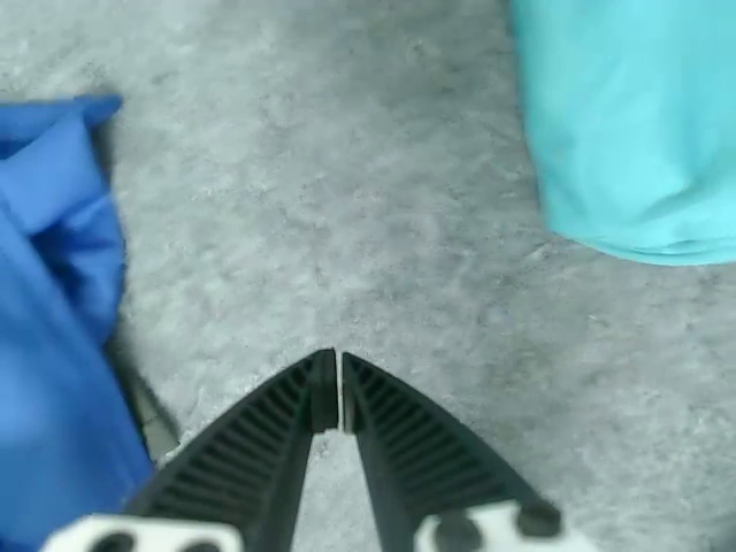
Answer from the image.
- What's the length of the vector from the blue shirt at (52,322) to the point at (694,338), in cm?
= 26.9
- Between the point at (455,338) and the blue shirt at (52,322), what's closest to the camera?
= blue shirt at (52,322)
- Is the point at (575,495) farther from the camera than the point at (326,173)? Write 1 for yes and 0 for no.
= 1
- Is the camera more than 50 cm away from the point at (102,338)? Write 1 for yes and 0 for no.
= 0
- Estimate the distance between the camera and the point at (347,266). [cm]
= 22.8
